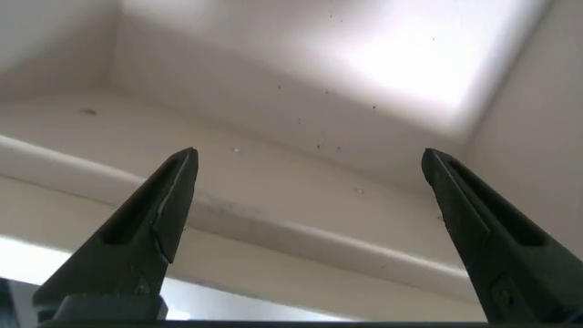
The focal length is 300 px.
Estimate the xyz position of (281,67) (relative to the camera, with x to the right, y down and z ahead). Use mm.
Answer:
(-9, -89, 274)

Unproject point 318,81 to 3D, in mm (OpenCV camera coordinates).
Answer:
(25, -78, 280)

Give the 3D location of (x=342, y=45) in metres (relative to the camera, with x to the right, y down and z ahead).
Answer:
(0.047, -0.109, 0.270)

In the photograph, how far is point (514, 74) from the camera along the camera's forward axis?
255 millimetres

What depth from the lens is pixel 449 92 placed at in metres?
0.282

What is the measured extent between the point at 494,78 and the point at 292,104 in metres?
0.186

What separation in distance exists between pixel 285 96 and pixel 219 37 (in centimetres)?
7.8

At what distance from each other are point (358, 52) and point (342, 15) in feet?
0.112

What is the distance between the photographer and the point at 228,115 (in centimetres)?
28.1

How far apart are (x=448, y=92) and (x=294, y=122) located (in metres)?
0.149

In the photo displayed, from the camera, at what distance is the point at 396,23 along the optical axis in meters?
0.262

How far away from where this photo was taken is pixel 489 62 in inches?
10.72

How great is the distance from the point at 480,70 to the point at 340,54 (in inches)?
5.20

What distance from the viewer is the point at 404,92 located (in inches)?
11.09

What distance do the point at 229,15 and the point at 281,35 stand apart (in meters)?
0.048

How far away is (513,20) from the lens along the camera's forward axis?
0.258 meters

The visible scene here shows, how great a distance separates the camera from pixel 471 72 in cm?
27.8

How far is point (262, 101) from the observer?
282 mm
